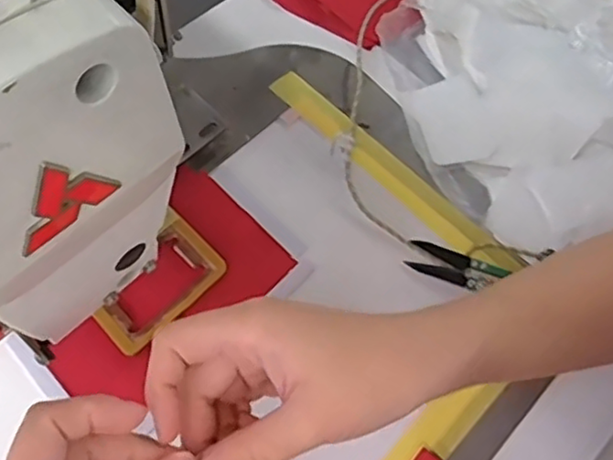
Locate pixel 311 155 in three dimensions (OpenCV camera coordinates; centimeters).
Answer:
(0.2, -5.4, 44.9)

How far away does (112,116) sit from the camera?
193 millimetres

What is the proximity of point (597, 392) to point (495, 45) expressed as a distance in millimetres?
239

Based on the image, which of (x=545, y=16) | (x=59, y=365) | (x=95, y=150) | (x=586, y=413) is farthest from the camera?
(x=545, y=16)

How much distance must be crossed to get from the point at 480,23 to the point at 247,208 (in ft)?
0.73

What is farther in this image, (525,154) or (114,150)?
(525,154)

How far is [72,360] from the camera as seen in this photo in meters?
0.38

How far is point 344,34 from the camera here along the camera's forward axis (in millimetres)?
493

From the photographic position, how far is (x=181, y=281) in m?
0.41

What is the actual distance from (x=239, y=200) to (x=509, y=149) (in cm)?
19.3

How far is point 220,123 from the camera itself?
1.431ft

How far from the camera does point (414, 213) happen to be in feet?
1.44

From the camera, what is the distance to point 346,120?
18.10 inches

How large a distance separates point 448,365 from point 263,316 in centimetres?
8.1

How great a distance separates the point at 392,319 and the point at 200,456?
102mm

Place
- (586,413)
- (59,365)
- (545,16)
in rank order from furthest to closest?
(545,16) > (586,413) > (59,365)

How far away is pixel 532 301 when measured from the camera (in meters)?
0.32

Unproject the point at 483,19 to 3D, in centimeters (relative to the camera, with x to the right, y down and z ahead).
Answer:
(13.1, -15.8, 47.0)

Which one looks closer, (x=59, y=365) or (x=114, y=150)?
(x=114, y=150)

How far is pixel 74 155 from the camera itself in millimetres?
192

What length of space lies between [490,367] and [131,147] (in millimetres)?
185

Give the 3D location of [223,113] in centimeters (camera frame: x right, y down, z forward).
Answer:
(-6.0, -8.4, 44.5)

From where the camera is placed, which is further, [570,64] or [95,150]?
[570,64]
